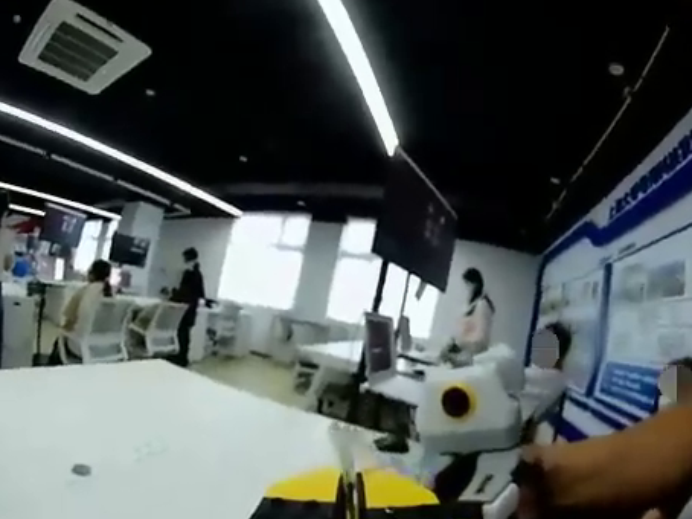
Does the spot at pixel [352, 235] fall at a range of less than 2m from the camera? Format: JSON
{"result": false}

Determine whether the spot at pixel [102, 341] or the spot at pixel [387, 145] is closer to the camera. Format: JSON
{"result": "spot at pixel [102, 341]"}

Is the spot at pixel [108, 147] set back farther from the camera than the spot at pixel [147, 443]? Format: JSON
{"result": true}

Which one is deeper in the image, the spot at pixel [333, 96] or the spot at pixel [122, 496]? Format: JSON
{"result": "spot at pixel [333, 96]"}

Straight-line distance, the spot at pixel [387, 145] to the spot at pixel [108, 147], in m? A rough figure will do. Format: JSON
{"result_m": 3.2}

